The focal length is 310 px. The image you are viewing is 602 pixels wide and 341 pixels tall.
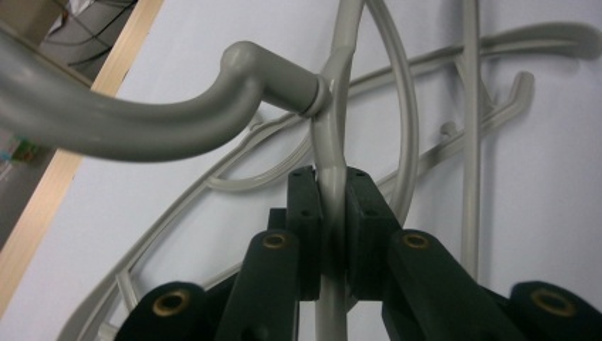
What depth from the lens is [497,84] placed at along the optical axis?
211 mm

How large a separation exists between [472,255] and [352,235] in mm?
124

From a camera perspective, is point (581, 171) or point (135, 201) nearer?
point (581, 171)

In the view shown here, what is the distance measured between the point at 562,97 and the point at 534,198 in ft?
0.233

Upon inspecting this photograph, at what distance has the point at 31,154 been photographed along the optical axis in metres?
1.566

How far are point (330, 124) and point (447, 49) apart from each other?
162mm

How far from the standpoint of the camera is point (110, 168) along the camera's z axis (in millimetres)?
315

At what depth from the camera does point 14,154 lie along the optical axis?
1.514m

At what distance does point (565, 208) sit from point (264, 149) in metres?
0.199

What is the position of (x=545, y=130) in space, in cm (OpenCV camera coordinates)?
(15.4, -2.5, 19.0)

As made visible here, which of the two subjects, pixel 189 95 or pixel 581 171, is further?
pixel 189 95

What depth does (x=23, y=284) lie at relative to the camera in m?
0.297

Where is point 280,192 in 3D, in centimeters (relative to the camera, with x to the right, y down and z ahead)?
(-1.4, 1.7, 23.4)

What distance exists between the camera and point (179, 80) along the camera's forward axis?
0.327 metres

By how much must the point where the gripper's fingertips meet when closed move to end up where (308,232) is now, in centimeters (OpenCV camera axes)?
(-0.8, 0.9, -3.4)

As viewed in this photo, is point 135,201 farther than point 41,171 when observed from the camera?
No

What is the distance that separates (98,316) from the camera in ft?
0.787

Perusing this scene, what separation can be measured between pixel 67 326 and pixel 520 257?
31.3 centimetres

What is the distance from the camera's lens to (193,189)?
0.255 meters

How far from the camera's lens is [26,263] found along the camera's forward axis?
1.092 ft

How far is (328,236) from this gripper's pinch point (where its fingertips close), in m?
0.024

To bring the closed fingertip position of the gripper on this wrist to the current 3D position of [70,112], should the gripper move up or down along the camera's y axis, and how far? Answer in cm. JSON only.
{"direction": "up", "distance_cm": 1.7}

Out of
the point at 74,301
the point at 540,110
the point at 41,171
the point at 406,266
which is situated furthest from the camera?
the point at 41,171

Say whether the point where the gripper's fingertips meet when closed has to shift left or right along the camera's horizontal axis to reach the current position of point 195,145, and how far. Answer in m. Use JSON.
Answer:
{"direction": "left", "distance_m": 0.034}

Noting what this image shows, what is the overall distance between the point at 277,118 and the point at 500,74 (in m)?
0.168

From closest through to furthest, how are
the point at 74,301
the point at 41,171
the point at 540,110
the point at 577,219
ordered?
the point at 577,219, the point at 540,110, the point at 74,301, the point at 41,171

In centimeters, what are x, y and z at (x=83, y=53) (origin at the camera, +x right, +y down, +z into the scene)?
(-118.0, -63.6, 166.2)
